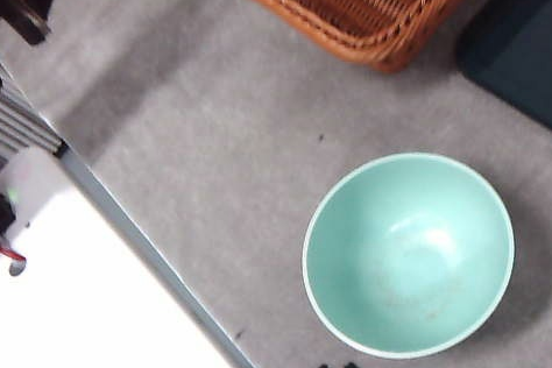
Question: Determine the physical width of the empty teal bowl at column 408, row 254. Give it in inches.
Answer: 4.7in

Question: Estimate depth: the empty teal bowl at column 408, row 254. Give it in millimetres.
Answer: 352mm

